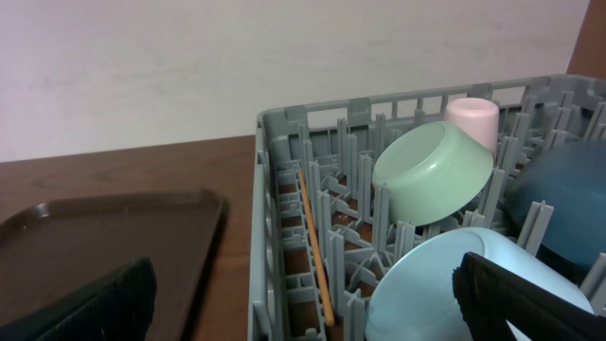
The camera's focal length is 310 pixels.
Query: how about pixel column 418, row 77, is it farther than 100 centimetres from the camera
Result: No
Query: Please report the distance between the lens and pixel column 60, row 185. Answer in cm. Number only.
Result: 54.5
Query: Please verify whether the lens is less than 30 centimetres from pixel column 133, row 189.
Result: No
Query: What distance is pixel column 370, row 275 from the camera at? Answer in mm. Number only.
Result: 281
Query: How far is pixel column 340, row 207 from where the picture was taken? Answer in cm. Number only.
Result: 37.5
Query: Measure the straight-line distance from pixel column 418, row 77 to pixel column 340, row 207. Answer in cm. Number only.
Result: 34.6
